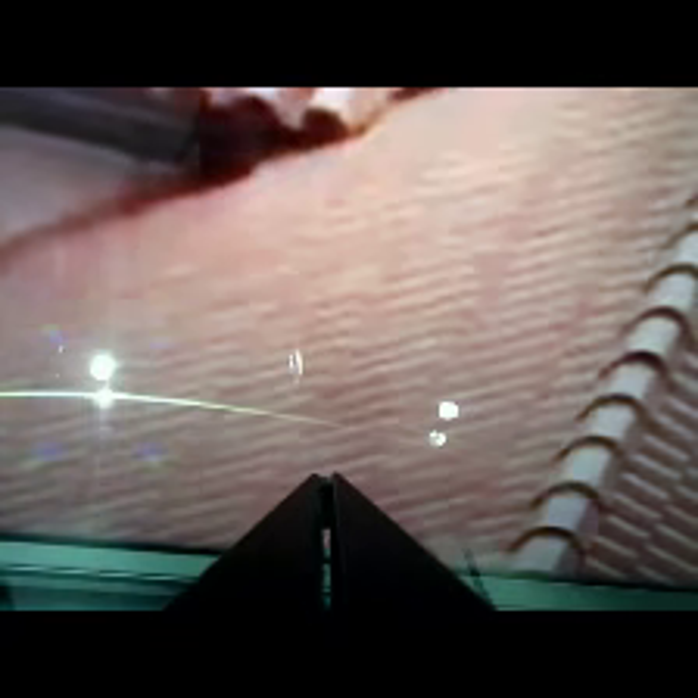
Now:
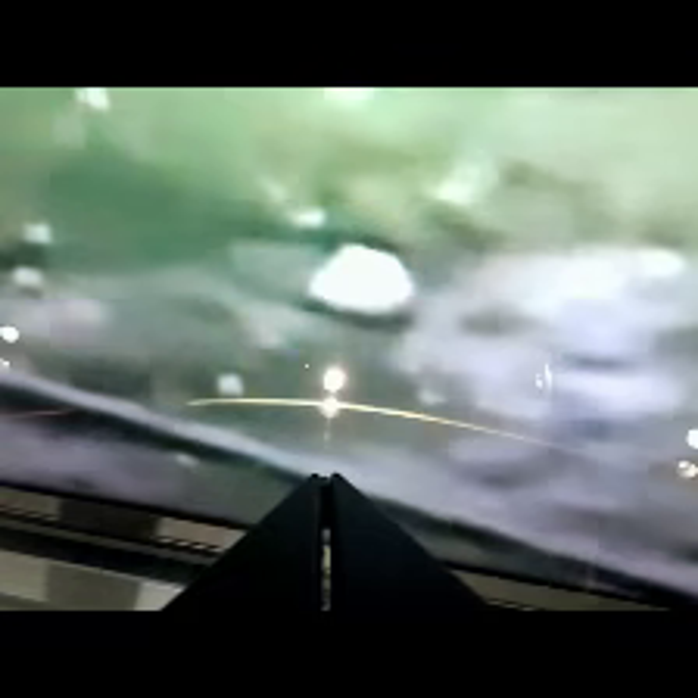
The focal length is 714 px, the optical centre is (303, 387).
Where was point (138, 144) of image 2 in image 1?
out of view
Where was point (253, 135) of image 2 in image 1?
out of view
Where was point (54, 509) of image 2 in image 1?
out of view
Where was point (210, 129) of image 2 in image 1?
out of view
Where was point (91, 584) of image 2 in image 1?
out of view
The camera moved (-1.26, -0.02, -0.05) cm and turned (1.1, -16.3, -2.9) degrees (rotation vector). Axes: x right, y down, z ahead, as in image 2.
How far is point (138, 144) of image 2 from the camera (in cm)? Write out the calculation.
In image 1: out of view, so can't triangulate
Depth ≈ 22.4 cm
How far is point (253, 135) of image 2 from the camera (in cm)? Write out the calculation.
In image 1: out of view, so can't triangulate
Depth ≈ 21.5 cm
